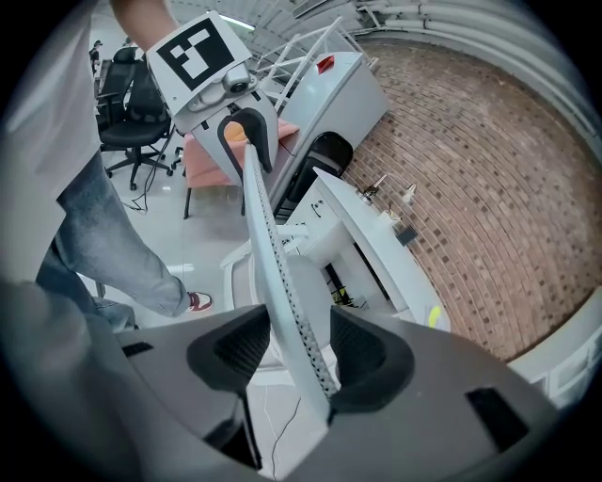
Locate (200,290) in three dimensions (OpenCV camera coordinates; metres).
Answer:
(-0.599, 0.318, 0.716)

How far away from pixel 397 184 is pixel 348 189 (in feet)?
1.390

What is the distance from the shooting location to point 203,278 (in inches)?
30.21

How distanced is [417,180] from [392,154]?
0.295 metres

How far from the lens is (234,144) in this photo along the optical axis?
749 millimetres

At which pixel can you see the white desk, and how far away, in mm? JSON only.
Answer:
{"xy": [377, 240], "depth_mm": 608}

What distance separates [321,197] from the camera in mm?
809

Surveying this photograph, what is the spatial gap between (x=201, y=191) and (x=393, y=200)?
5.455 feet

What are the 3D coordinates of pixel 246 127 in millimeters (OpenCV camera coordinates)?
(-80, -162, 172)

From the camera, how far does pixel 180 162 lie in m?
1.145

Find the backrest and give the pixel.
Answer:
(268, 246)

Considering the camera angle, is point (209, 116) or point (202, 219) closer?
point (209, 116)

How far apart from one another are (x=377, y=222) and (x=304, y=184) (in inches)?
25.00

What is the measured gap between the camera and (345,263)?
1162 millimetres

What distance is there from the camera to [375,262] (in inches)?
21.51

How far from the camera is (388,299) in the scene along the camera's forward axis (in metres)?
0.877

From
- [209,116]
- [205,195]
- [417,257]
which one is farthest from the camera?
[205,195]

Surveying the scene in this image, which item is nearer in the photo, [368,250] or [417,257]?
[368,250]

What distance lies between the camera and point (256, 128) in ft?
0.525
